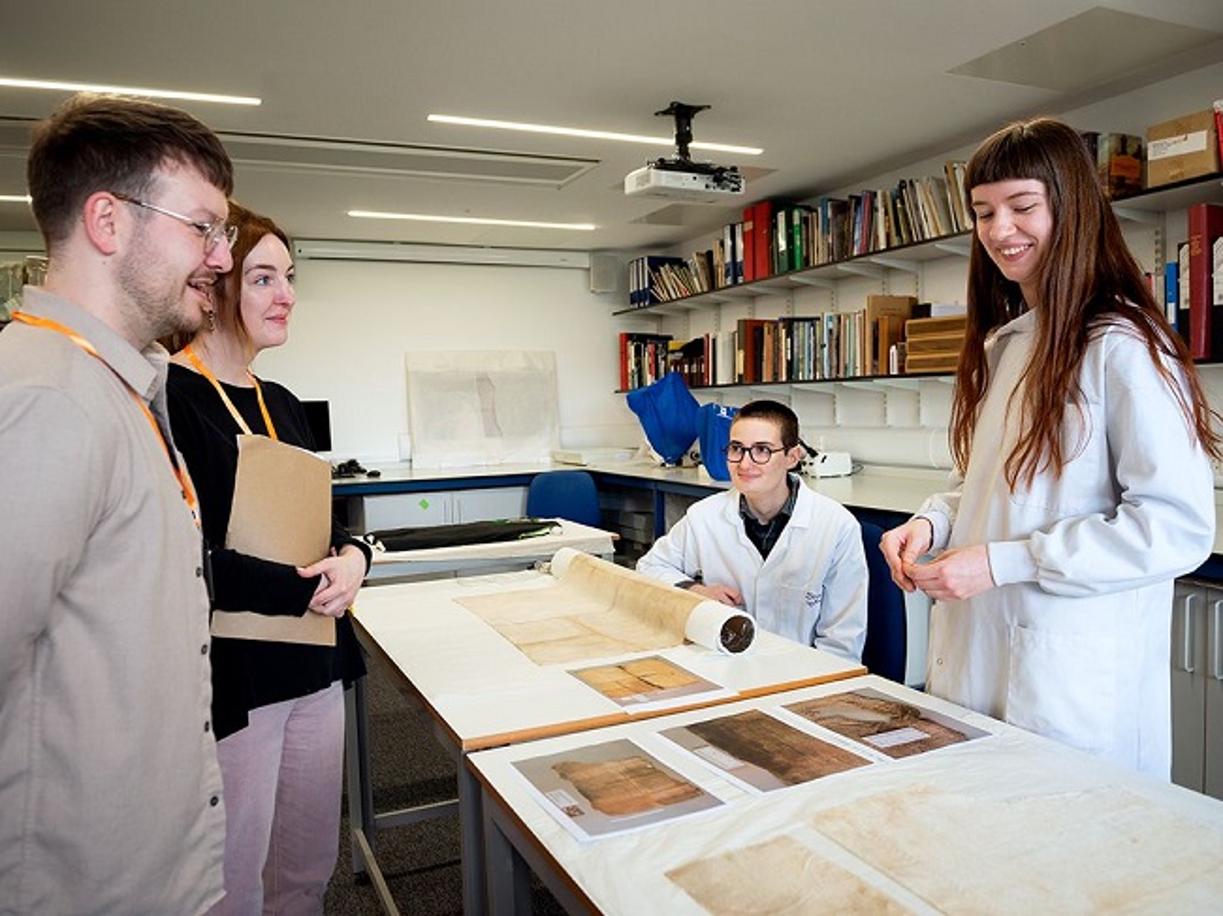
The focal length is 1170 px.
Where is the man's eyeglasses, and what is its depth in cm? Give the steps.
Location: (200, 226)
Edge pixels: (111, 192), (236, 239)
Size in the image = √((236 − 111)² + (239 − 192)²) = 134 px
Real size ≈ 15.9 cm
Depth = focal length × real size ÷ size in the image = 1170 × 15.9 ÷ 134 = 138.8 cm
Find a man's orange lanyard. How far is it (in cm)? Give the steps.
Location: (134, 397)
Edge pixels: (25, 313), (198, 525)
Size in the image = √((198 − 25)² + (525 − 313)²) = 274 px
Real size ≈ 34.5 cm
Depth = focal length × real size ÷ size in the image = 1170 × 34.5 ÷ 274 = 147.3 cm
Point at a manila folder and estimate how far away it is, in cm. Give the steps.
Location: (279, 531)
Edge pixels: (277, 642), (279, 442)
Size in the image = √((279 − 277)² + (642 − 442)²) = 200 px
Real size ≈ 29.6 cm
Depth = focal length × real size ÷ size in the image = 1170 × 29.6 ÷ 200 = 173.2 cm
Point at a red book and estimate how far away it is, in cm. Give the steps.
Location: (762, 239)
Edge pixels: (762, 202), (762, 279)
Size in the image = 279 − 202 = 77 px
Real size ≈ 32.6 cm
Depth = focal length × real size ÷ size in the image = 1170 × 32.6 ÷ 77 = 495.4 cm
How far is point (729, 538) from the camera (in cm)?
256.2
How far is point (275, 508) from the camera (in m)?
1.732
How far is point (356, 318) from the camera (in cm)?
582.5
